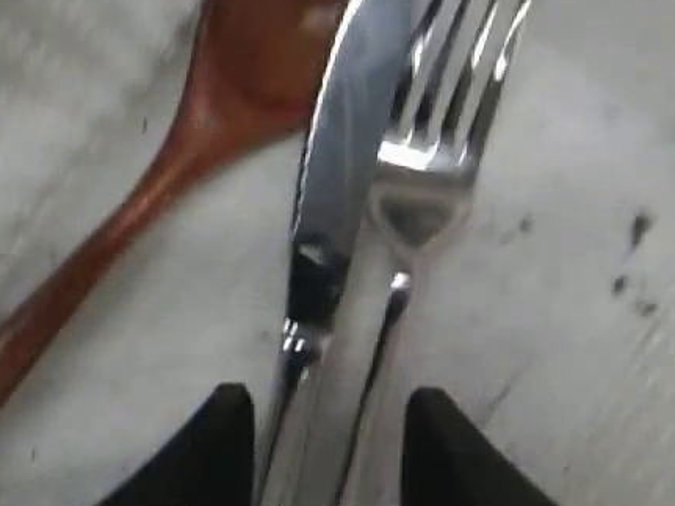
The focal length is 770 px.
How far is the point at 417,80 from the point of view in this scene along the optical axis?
180mm

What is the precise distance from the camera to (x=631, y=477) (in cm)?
19.0

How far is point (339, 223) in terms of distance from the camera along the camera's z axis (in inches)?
7.03

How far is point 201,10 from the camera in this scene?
0.592 ft

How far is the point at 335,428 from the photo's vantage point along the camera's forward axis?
0.190 meters

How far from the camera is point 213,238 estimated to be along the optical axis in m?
0.184

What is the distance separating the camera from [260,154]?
0.603 ft

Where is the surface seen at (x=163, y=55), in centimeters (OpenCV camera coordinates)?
(-4.1, -4.6, 18.0)

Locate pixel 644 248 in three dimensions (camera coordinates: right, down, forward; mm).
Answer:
(73, -1, 189)

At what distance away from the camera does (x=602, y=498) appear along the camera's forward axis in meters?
0.190

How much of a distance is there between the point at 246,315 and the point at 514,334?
0.214 feet

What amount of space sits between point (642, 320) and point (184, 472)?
0.137 meters

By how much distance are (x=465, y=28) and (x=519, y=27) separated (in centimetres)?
1.2

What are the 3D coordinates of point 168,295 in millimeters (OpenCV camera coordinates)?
(-41, 10, 184)

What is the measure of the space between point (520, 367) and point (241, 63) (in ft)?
0.325

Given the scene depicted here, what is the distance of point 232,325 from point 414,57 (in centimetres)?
7.6

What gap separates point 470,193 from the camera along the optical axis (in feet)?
0.609

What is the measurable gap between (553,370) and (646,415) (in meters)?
0.024
